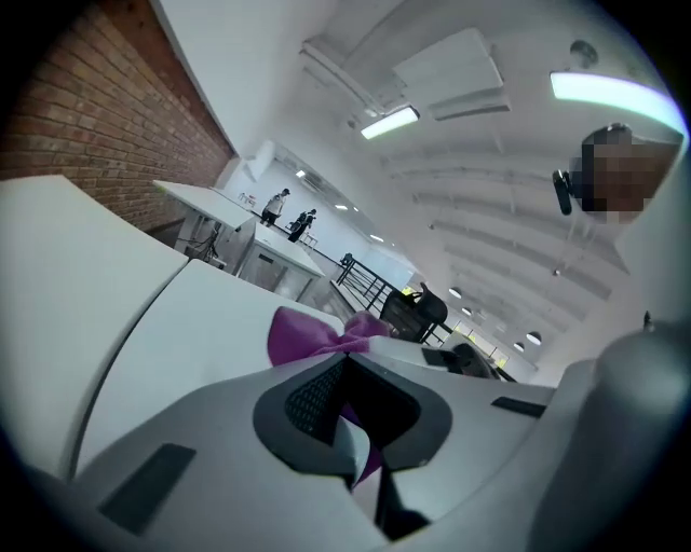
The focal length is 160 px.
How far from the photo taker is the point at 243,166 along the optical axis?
2.70 metres

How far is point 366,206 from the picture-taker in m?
3.90

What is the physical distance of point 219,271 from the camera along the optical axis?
42.2 cm

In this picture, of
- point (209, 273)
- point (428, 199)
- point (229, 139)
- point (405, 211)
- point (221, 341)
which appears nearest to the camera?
point (221, 341)

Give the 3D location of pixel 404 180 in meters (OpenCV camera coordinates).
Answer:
(1.529, -2.379, 3.655)

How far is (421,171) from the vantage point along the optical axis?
2991 millimetres

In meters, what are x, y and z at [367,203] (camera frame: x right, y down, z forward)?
(0.597, -1.791, 3.878)

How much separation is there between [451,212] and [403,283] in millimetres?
2627

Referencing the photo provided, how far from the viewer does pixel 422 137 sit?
2.12 m

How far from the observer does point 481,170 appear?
1.95 metres

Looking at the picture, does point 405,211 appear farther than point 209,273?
Yes

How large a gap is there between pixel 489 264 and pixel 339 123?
5647 mm

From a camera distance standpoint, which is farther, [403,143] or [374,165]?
[374,165]

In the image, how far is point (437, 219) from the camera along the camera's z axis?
14.203ft

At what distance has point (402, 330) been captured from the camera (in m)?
0.91

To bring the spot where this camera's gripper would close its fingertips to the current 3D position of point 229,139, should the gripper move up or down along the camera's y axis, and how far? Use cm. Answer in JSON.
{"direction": "up", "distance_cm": 181.9}

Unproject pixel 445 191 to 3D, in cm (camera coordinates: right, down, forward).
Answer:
(228.2, -187.2, 309.0)

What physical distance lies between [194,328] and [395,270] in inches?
209.18

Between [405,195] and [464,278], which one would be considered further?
[464,278]

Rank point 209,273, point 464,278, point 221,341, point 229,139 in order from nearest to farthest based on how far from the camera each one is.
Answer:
point 221,341 → point 209,273 → point 229,139 → point 464,278

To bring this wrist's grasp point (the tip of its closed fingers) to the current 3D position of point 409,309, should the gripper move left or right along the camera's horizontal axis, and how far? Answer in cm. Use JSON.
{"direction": "right", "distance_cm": 37.4}

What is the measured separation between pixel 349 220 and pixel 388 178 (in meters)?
2.08

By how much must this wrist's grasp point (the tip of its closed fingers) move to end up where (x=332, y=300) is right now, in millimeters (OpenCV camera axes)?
(-258, 496, 3288)

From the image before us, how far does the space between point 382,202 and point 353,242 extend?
1.89m

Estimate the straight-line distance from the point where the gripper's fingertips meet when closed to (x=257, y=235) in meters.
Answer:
1.15

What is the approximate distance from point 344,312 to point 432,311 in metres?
2.54

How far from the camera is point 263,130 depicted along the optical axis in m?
2.20
